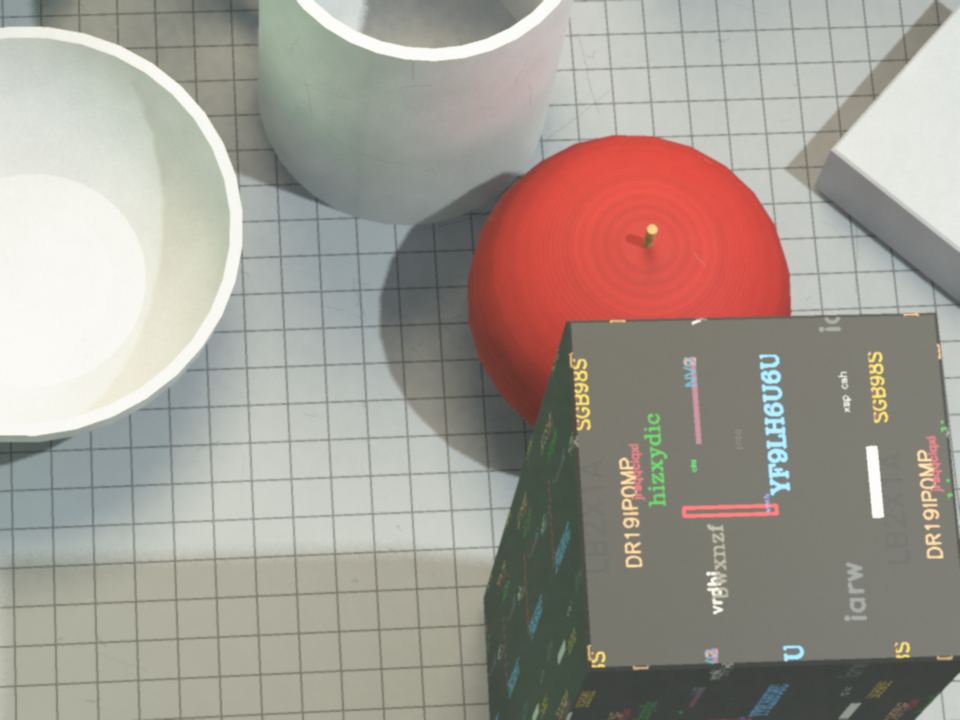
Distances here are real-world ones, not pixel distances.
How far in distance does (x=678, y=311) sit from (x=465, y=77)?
7.8 centimetres

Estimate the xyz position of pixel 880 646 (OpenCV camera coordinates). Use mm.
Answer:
(76, 55, 605)

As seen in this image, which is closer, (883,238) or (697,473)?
(697,473)

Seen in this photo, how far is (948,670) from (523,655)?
0.449 ft

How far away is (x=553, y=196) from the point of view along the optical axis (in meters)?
0.791

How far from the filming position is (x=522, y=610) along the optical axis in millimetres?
724

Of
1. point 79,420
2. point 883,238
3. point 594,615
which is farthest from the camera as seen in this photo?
point 883,238

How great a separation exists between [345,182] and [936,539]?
272 millimetres

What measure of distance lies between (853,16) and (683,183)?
12.5 centimetres

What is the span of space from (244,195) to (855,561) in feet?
0.974

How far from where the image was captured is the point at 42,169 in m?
0.852

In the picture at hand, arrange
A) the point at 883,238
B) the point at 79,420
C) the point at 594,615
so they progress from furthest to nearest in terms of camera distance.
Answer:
the point at 883,238 > the point at 79,420 > the point at 594,615

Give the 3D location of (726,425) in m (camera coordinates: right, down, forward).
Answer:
(0.048, 0.013, 0.617)

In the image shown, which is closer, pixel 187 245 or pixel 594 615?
pixel 594 615

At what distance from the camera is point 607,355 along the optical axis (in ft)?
2.032

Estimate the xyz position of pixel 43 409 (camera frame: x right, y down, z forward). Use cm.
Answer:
(-11.3, 1.3, 82.4)

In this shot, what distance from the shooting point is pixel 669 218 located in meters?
0.785

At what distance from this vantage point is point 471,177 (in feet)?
2.748

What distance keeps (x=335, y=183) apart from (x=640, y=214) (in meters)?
0.099

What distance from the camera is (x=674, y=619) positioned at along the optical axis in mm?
603

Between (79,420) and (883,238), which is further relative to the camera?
(883,238)

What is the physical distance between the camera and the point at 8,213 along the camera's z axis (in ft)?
2.785

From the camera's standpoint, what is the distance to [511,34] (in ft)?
2.496
